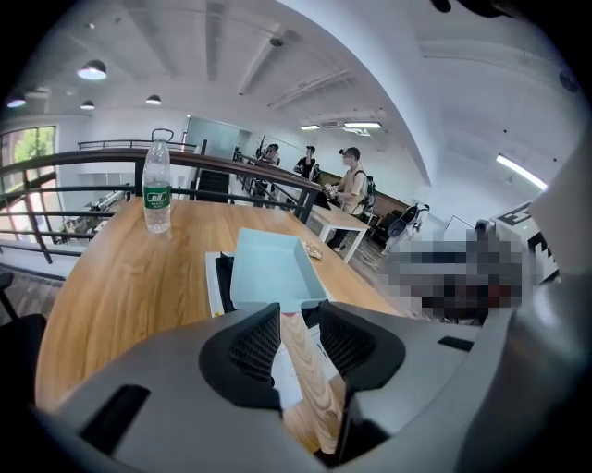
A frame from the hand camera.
What's the camera's distance to the surface at (228, 130)? A rough figure will do.
About 14 ft.

Estimate the distance that separates the surface at (249, 124) and the surface at (339, 250). A rough figure will do.
~18 ft

Give me the range from the camera to the surface at (282, 271). A rough figure will do.
1 ft, roughly.

Does the camera see the surface at (317, 296) at a greater distance than the surface at (249, 124)?
no

What's the distance between the surface at (296, 203) and the surface at (317, 296)? A rough figure will do.
Looks like 4 ft.

Give the depth of the surface at (296, 203) relative to the camera. A rough figure will do.
Estimated at 4 ft.

Estimate how far from the lens the surface at (339, 250) is. A rough figure will do.
8 ft.

Distance of the surface at (407, 302) from the lens? A rough figure will do.
Its depth is about 6 ft.

